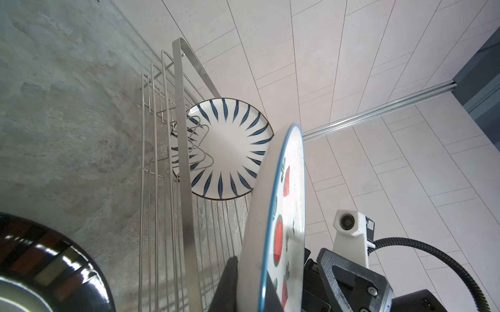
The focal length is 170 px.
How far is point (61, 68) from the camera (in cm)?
20.5
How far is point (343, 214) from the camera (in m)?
0.25
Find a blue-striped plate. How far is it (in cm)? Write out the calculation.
Position in the image: (240, 133)
Edges: (228, 98), (234, 197)
Span in pixels = √((234 − 228)² + (197 − 98)²) = 99 px
True span ≈ 19.9 cm
Distance from the camera = focal length × true span ÷ span in pixels = 170 × 19.9 ÷ 99 = 34.2 cm
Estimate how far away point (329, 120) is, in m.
0.83
